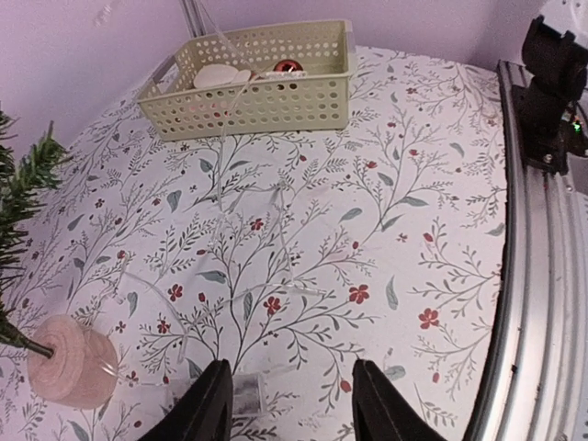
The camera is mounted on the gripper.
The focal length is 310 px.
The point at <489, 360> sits 0.200 m from the camera.
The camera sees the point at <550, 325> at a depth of 0.198 m.
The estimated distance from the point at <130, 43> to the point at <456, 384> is 0.812 m.
